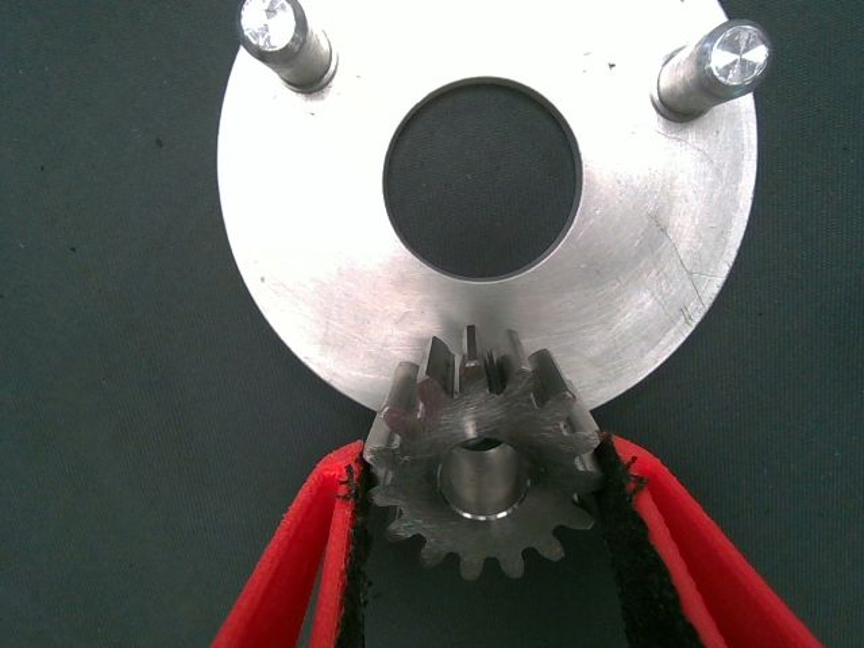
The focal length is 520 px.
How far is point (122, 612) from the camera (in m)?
0.168
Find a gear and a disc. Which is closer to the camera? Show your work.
Gear: pixel (478, 451), depth: about 9.9 cm
Disc: pixel (635, 273), depth: about 13.4 cm
Compare the depths: 9.9 < 13.4
Answer: gear
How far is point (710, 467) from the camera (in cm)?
15.3
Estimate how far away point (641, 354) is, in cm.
14.0
